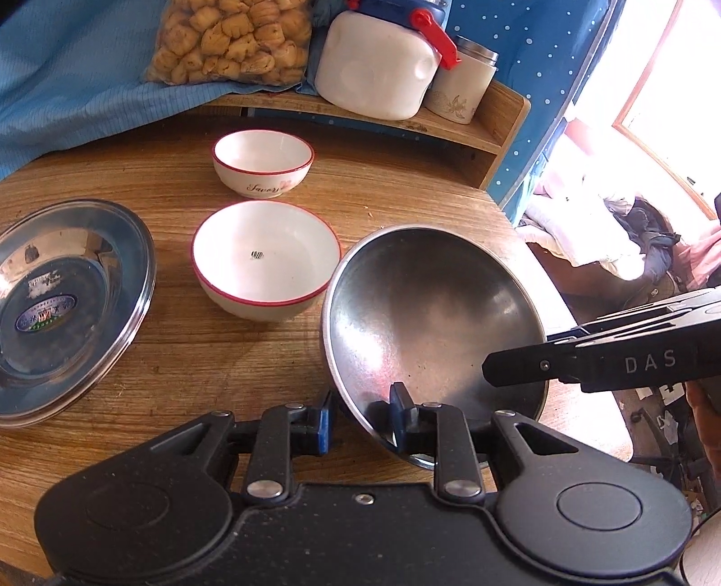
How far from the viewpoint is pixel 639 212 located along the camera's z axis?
1.615 meters

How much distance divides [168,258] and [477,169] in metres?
0.391

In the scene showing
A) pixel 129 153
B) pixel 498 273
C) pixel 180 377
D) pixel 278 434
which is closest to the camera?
pixel 278 434

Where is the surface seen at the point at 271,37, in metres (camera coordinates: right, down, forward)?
(-0.087, -0.254, 0.228)

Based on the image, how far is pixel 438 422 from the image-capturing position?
9.5 centimetres

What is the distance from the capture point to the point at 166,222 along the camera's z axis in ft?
0.742

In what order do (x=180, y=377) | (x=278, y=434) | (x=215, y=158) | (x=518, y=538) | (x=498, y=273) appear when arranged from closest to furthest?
(x=518, y=538)
(x=278, y=434)
(x=180, y=377)
(x=498, y=273)
(x=215, y=158)

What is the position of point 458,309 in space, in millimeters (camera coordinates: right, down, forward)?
(54, 0, 188)

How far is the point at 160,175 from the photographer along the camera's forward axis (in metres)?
0.260

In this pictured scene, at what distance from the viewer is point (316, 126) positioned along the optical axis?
1.321 ft

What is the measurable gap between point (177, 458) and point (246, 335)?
0.131 m

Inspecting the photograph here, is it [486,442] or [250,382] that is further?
[250,382]

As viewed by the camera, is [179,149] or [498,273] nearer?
[498,273]

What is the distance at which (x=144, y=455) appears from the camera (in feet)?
0.205

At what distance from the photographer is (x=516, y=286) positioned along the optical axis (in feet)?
0.601

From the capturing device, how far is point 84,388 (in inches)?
4.35

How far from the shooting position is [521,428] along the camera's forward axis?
0.083m

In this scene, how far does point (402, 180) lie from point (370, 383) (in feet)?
0.950

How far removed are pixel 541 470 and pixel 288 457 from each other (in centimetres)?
5.8

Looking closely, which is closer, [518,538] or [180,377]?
[518,538]

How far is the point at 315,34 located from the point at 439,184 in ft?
0.771

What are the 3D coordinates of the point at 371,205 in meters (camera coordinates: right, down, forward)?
(0.007, -0.101, 0.314)

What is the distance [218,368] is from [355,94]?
0.858 feet
